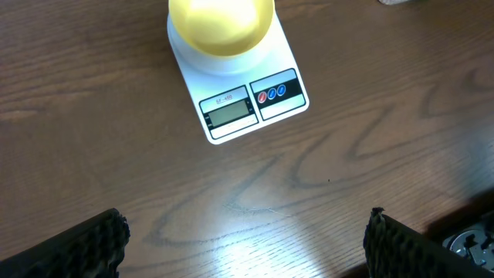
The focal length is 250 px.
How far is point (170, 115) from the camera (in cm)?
34.8
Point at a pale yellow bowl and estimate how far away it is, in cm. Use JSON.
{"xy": [224, 26], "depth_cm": 32.1}
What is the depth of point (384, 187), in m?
0.376
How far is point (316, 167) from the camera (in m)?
0.367
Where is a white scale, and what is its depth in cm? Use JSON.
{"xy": [245, 87], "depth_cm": 34.0}
